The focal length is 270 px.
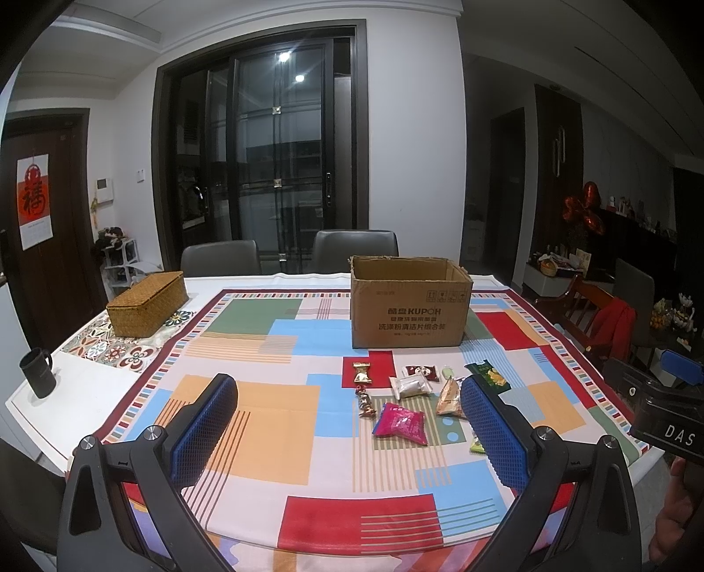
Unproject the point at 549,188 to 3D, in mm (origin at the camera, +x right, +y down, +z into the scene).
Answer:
(1976, -1088, 1958)

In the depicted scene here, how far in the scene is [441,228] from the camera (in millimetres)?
1557

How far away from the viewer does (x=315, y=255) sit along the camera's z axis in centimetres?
117.8

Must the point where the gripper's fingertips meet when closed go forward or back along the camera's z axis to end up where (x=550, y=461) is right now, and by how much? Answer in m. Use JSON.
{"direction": "back", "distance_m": 0.081}

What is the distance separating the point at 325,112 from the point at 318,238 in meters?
0.893

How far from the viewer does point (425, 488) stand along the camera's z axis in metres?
0.261

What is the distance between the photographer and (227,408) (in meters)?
0.094

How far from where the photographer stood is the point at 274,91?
4.373 feet

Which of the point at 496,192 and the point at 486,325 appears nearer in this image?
the point at 486,325

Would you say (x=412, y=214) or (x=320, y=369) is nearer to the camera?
(x=320, y=369)

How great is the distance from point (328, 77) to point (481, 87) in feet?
8.347

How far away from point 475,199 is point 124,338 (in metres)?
4.024

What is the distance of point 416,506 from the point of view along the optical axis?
0.782ft

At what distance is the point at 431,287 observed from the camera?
0.477m

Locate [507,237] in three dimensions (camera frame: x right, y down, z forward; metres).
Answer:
(1.919, -0.747, 2.817)

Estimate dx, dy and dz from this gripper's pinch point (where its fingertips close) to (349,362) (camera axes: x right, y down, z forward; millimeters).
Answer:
(1, 85, 372)

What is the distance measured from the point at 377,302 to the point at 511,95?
337.9cm

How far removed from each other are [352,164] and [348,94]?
50.0 cm

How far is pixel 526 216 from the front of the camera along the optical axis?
2.318 m

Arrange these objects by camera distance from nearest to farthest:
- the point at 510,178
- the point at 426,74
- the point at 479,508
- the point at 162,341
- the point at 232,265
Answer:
1. the point at 479,508
2. the point at 162,341
3. the point at 232,265
4. the point at 426,74
5. the point at 510,178

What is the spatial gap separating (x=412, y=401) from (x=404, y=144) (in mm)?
1441

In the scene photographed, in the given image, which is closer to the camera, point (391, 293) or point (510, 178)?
point (391, 293)

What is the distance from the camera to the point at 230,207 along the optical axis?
164.8cm

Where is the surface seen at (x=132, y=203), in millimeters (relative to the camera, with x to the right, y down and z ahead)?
(-1719, -758, 1536)

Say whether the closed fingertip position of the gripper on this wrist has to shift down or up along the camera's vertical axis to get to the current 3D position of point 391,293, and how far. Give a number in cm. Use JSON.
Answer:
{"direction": "up", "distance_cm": 4.4}

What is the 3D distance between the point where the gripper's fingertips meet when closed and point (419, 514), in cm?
24.4

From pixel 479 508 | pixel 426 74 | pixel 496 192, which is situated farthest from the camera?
pixel 496 192
